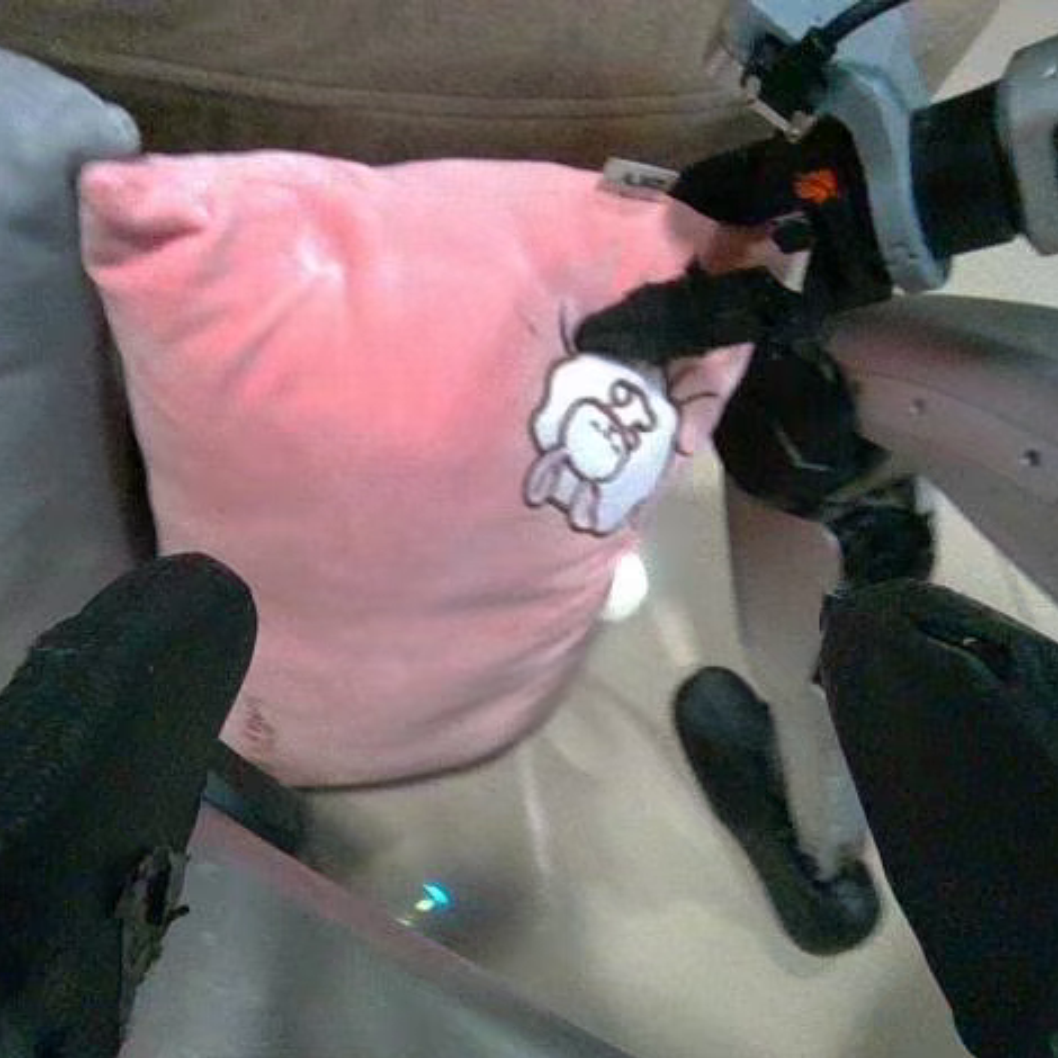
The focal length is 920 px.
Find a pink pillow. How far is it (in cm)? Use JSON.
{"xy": [374, 426], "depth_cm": 33.2}
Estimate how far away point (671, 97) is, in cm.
35.8
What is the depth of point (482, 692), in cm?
47.5
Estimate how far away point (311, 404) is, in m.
0.33
